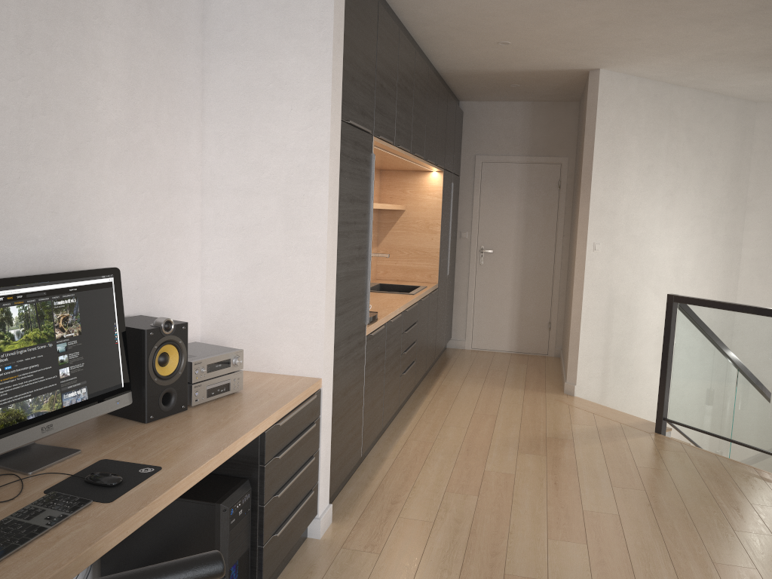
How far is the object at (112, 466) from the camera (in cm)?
181.3
